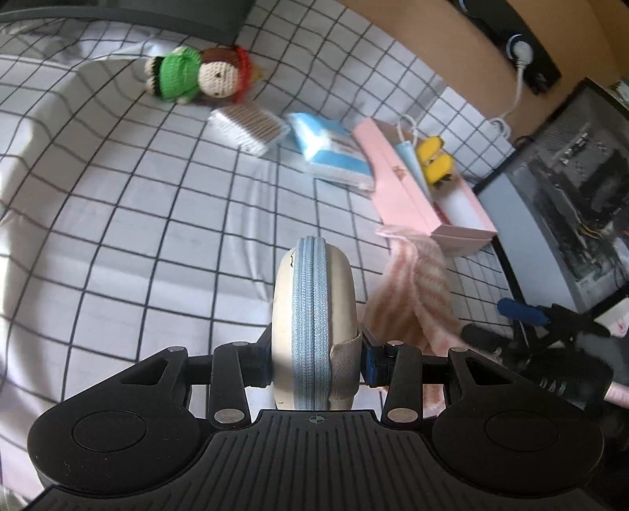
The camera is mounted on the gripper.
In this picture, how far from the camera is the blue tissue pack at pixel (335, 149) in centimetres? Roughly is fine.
around 31 cm

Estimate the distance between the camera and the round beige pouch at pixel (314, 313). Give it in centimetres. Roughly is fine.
around 11 cm

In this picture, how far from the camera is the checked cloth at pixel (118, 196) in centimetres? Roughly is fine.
around 19 cm

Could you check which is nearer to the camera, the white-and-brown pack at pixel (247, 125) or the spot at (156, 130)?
the spot at (156, 130)

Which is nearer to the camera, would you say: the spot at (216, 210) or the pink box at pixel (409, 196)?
the spot at (216, 210)

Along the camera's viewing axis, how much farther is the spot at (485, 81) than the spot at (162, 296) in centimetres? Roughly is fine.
around 22 cm

